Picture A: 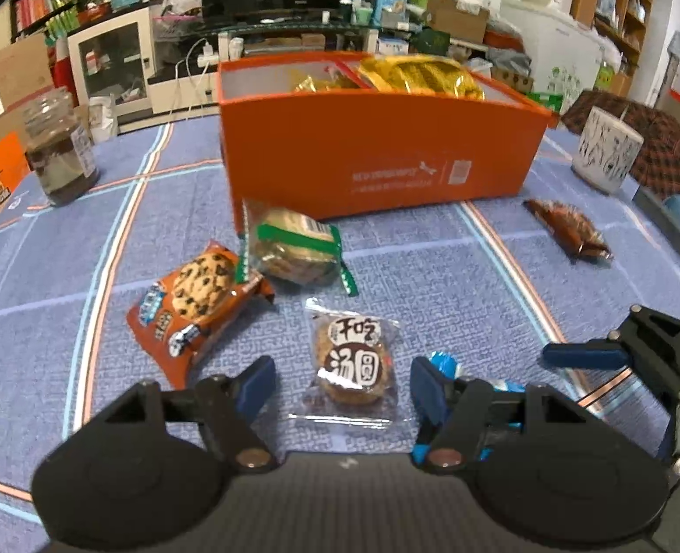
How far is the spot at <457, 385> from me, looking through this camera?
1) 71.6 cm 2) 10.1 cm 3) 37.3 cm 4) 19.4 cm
2) 10.1 cm
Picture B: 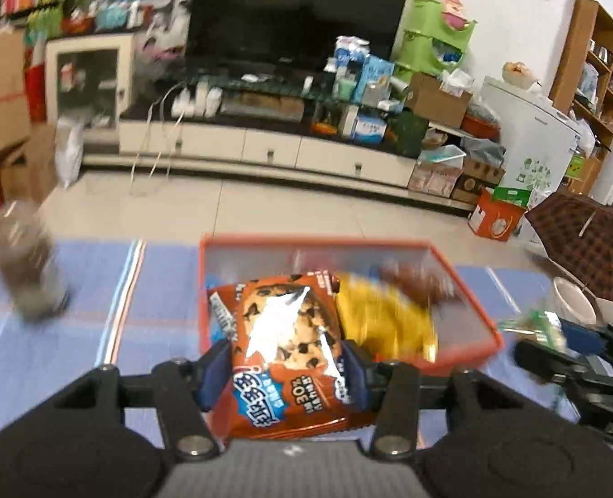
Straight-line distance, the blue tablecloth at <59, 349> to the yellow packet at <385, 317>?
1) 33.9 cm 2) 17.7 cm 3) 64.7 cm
1) 33.9 cm
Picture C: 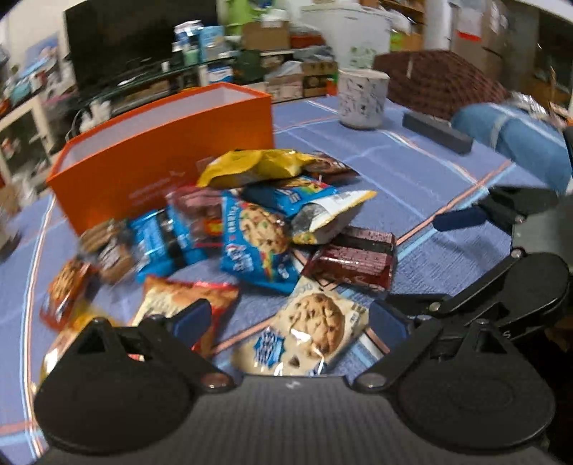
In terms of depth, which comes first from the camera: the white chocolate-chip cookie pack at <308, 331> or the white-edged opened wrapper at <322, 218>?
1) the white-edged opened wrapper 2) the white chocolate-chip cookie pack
2) the white chocolate-chip cookie pack
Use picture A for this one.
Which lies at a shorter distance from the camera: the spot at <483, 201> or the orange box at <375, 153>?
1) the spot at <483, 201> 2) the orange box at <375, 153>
2) the orange box at <375, 153>
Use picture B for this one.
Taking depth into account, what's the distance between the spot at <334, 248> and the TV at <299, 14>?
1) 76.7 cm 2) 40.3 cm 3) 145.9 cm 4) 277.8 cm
3) 145.9 cm
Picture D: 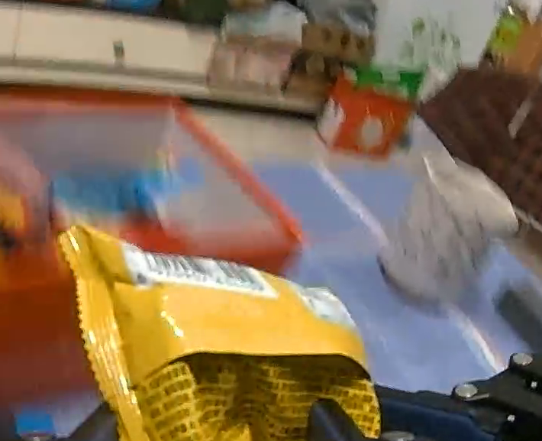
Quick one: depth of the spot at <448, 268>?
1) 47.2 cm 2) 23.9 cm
1) 47.2 cm
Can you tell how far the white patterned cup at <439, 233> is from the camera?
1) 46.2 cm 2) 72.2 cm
1) 46.2 cm
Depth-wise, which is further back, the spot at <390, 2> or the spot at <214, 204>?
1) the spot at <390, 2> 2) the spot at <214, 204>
1) the spot at <390, 2>
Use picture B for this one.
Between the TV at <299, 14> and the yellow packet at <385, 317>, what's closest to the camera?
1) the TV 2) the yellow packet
2) the yellow packet
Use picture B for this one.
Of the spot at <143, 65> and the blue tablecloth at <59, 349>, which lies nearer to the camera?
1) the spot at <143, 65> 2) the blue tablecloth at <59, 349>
2) the blue tablecloth at <59, 349>
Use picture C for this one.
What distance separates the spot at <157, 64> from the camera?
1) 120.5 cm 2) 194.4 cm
1) 120.5 cm
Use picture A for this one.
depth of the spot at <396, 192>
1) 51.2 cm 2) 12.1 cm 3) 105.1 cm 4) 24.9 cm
4) 24.9 cm
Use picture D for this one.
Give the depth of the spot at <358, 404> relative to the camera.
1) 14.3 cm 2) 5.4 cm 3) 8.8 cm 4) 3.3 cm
1) 14.3 cm
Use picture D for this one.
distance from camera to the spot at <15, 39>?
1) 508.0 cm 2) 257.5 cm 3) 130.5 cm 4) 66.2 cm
3) 130.5 cm
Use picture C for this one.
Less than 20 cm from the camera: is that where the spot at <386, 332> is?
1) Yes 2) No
1) Yes
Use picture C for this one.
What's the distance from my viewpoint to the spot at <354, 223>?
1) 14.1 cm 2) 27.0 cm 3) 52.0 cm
2) 27.0 cm
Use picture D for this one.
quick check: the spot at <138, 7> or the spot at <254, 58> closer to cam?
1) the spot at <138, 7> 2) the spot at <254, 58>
1) the spot at <138, 7>
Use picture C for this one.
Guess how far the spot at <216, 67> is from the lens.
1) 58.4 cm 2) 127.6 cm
2) 127.6 cm
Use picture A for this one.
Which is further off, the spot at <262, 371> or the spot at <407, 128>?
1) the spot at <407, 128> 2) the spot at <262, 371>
1) the spot at <407, 128>
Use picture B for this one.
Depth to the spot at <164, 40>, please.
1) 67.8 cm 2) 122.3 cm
2) 122.3 cm
